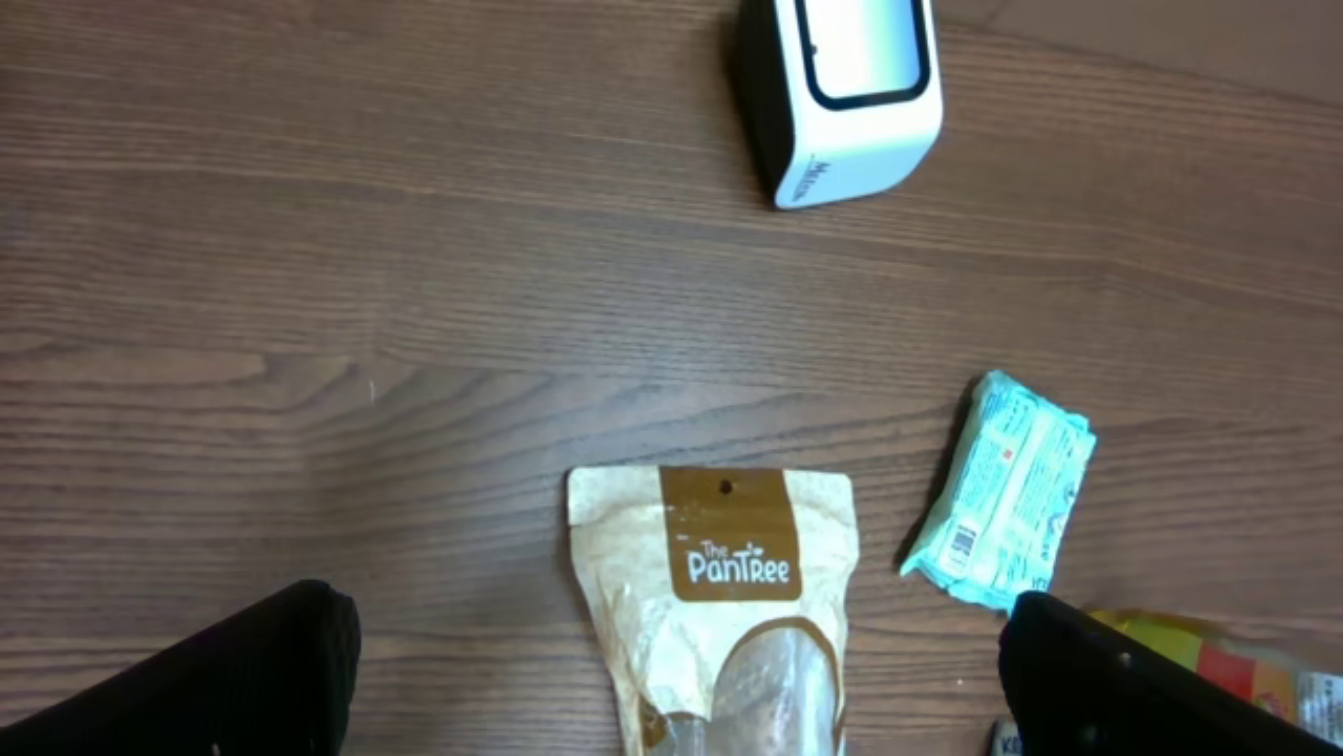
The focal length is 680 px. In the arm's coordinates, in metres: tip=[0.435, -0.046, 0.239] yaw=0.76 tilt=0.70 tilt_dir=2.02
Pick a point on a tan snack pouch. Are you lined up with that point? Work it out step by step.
Tan snack pouch: at (716, 549)
Where the gripper would land if it went straight down: (541, 550)
Gap right in the image: about 0.078 m
Gap up in the image: about 0.002 m
Image right, in the arm's axes = (cos(yaw), sin(yaw)) = (cos(0.76), sin(0.76)) = (0.725, 0.689)
Image up, in the arm's axes = (-sin(yaw), cos(yaw)) = (-0.689, 0.725)
Move = gap right * image right + gap up * image up = 0.078 * (0.725, 0.689) + 0.002 * (-0.689, 0.725) = (0.055, 0.055) m
Target = tip + move = (0.435, -0.046) + (0.055, 0.055) = (0.490, 0.009) m
Distance to move = sqrt(0.055^2 + 0.055^2) = 0.078 m
Lined up (within 0.02 m)? 0.078 >= 0.02, so no
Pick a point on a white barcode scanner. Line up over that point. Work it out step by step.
White barcode scanner: at (836, 55)
Where the gripper would land if it went straight down: (541, 550)
Gap right in the image: about 0.125 m
Gap up in the image: about 0.237 m
Image right, in the arm's axes = (cos(yaw), sin(yaw)) = (cos(0.76), sin(0.76)) = (0.725, 0.689)
Image up, in the arm's axes = (-sin(yaw), cos(yaw)) = (-0.689, 0.725)
Move = gap right * image right + gap up * image up = 0.125 * (0.725, 0.689) + 0.237 * (-0.689, 0.725) = (-0.073, 0.258) m
Target = tip + move = (0.435, -0.046) + (-0.073, 0.258) = (0.362, 0.212) m
Distance to move = sqrt((-0.073)^2 + 0.258^2) = 0.268 m
Lined up before the move (within 0.02 m)? 0.268 >= 0.02, so no
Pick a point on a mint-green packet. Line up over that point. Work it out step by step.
Mint-green packet: at (987, 547)
Where the gripper would land if it went straight down: (541, 550)
Gap right in the image: about 0.231 m
Gap up in the image: about 0.002 m
Image right, in the arm's axes = (cos(yaw), sin(yaw)) = (cos(0.76), sin(0.76)) = (0.725, 0.689)
Image up, in the arm's axes = (-sin(yaw), cos(yaw)) = (-0.689, 0.725)
Move = gap right * image right + gap up * image up = 0.231 * (0.725, 0.689) + 0.002 * (-0.689, 0.725) = (0.166, 0.161) m
Target = tip + move = (0.435, -0.046) + (0.166, 0.161) = (0.601, 0.115) m
Distance to move = sqrt(0.166^2 + 0.161^2) = 0.231 m
Lined up before the move (within 0.02 m)? 0.231 >= 0.02, so no
